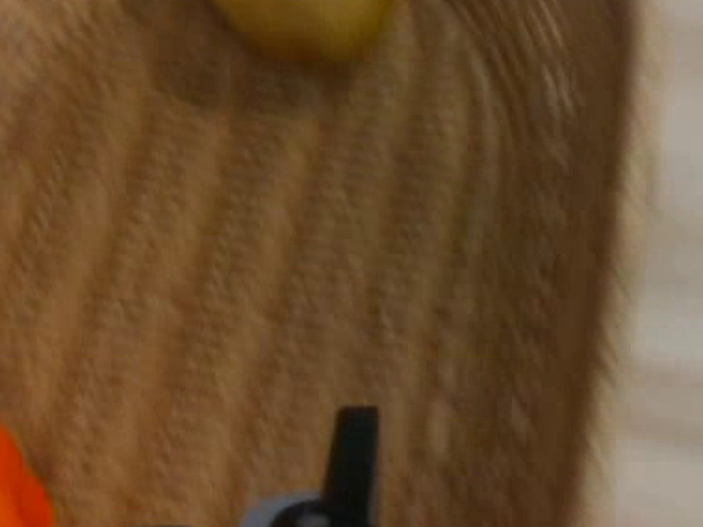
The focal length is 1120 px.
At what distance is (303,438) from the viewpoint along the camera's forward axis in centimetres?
35.0

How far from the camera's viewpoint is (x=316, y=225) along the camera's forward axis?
1.218ft

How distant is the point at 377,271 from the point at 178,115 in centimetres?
9.1

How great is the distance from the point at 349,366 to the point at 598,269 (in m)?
0.098

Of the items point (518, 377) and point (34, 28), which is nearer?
point (518, 377)

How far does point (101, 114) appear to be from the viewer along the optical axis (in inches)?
15.66

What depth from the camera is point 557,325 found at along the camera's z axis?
328 mm

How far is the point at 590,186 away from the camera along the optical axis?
315 millimetres

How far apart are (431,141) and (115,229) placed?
0.109 meters

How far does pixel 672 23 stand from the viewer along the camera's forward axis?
0.388 meters

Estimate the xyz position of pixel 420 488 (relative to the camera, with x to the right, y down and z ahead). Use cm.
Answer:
(2.1, 6.8, 33.8)

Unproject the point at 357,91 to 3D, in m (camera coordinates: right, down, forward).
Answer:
(0.002, -0.059, 0.384)

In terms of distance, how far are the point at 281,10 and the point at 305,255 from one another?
0.079 metres

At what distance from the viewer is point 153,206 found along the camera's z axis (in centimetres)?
38.3

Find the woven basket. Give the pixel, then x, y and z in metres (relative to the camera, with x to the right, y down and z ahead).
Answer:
(217, 260), at (-0.044, -0.001, 0.373)

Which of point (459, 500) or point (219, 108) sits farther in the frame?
point (219, 108)

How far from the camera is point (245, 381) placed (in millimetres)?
359
